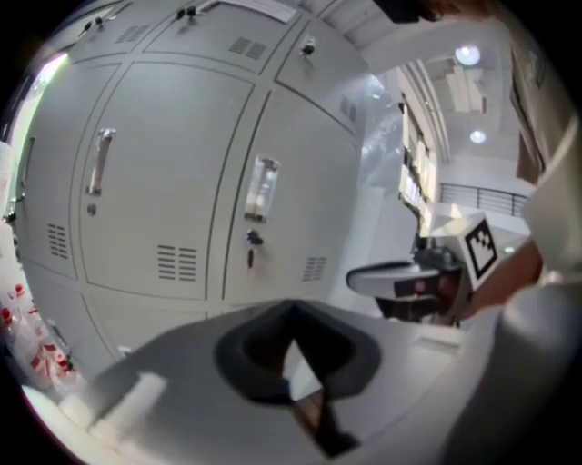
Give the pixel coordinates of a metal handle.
(261, 190)
